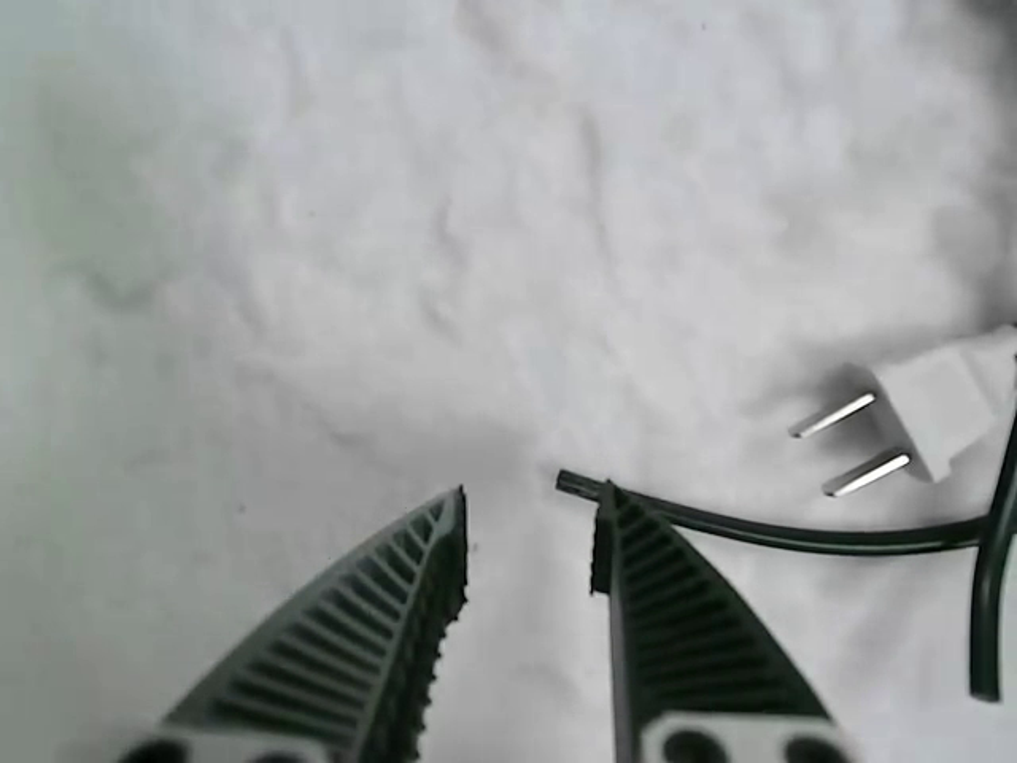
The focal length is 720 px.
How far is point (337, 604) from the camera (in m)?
0.092
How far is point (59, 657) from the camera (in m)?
0.153
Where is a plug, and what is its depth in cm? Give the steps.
Pixel: (933, 401)
Edge pixels: (898, 362), (929, 480)
Size in pixels = sqrt((929 - 898)^2 + (480 - 362)^2) = 122 px
Real size ≈ 1.8 cm
Distance from the camera = focal length * real size / size in pixels = 720 * 1.8 / 122 = 10.6 cm
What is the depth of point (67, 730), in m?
0.156
